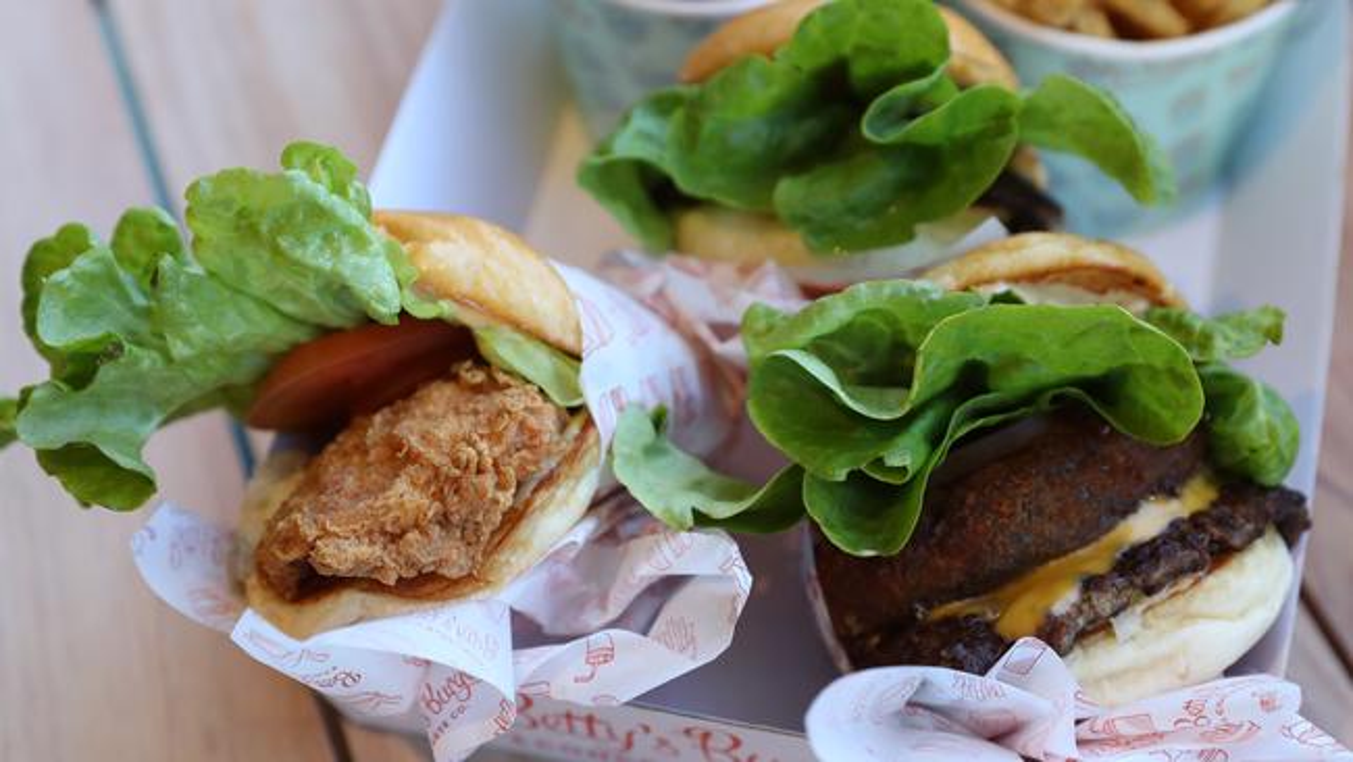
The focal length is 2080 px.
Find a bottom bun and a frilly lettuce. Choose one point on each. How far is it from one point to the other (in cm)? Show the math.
Bottom bun: pixel (427, 588), depth ≈ 44.2 cm
Frilly lettuce: pixel (937, 394), depth ≈ 44.4 cm
Difference across the image ≈ 11.6 cm
Depth difference = 44.4 - 44.2 = 0.2 cm
Total distance = √(difference across the image² + depth difference²) = √(11.6² + 0.2²) = 11.6 cm
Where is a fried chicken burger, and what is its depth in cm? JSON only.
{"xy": [423, 446], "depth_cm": 43.7}
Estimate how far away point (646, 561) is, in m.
0.460
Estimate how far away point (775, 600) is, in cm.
51.4
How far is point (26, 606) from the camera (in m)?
0.519
